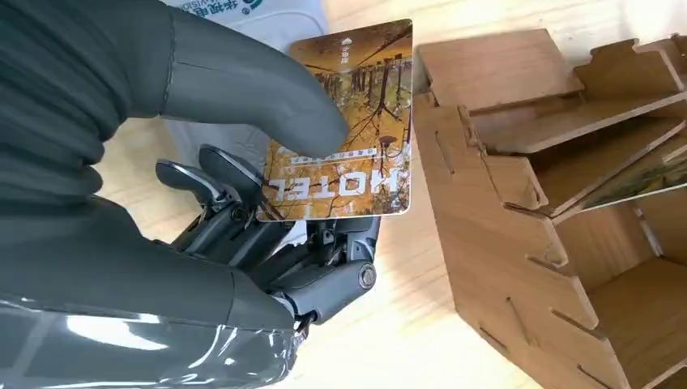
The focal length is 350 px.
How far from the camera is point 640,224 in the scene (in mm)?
226

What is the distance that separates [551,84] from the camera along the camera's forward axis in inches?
8.67

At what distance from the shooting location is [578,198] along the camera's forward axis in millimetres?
161

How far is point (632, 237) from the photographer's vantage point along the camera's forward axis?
0.739 ft

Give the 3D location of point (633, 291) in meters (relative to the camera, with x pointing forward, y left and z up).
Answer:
(0.203, -0.169, -0.055)

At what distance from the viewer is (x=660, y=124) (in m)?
0.191

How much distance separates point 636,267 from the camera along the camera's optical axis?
0.224 m

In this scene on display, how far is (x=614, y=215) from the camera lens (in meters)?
0.225

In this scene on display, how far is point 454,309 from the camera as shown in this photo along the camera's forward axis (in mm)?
259

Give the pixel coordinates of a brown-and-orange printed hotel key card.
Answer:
(348, 130)
